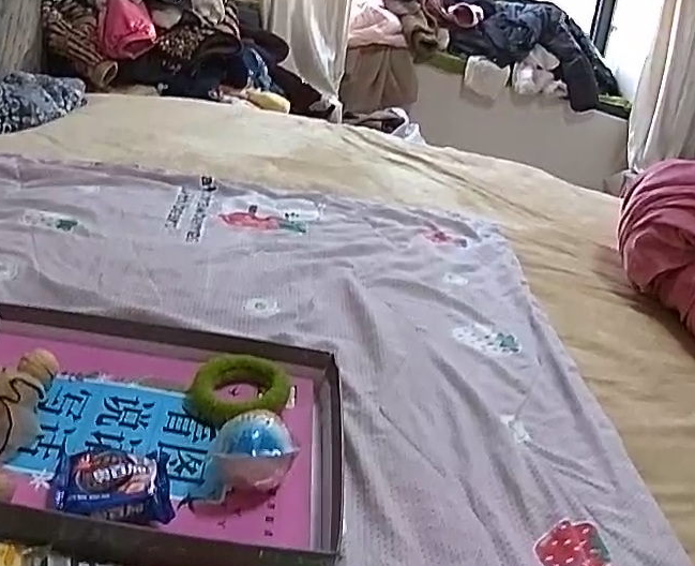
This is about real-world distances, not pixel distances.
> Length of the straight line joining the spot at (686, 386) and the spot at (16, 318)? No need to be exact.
30 inches
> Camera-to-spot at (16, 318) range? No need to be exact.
Depth: 21 inches.
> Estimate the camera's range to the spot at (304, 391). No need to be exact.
21 inches, roughly.
